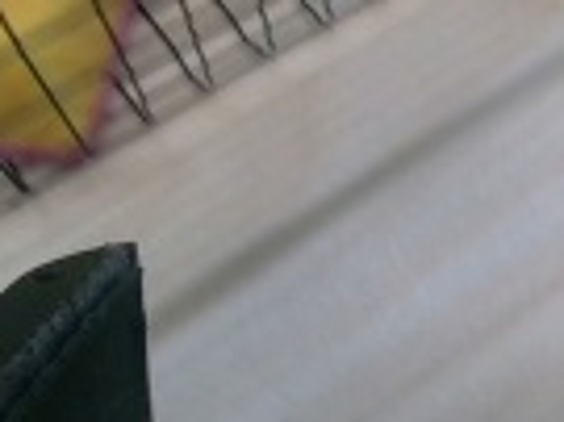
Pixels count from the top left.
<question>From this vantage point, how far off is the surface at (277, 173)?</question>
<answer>17.3 cm</answer>
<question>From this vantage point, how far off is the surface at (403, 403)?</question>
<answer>15.0 cm</answer>
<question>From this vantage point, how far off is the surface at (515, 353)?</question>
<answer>15.0 cm</answer>
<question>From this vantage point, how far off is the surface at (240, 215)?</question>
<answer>17.0 cm</answer>
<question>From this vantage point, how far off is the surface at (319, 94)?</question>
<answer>18.0 cm</answer>
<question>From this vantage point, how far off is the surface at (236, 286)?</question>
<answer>16.4 cm</answer>
